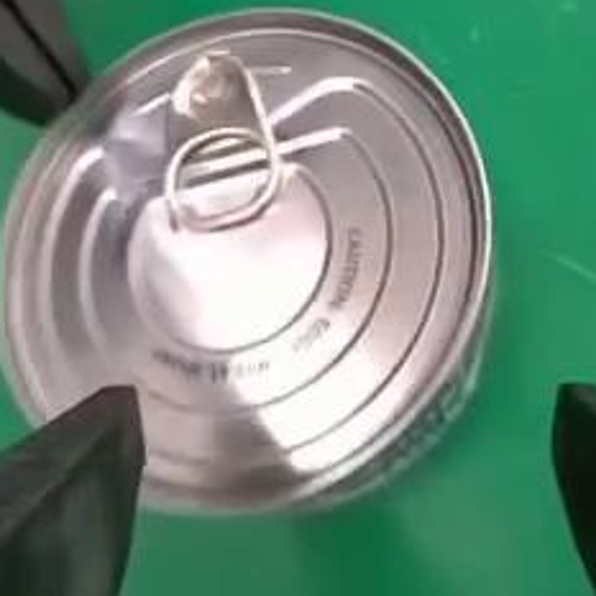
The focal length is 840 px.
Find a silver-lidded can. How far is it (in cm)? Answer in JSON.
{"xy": [244, 254], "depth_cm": 13.3}
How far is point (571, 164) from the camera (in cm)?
15.5
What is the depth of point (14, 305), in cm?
14.3
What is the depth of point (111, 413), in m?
0.095
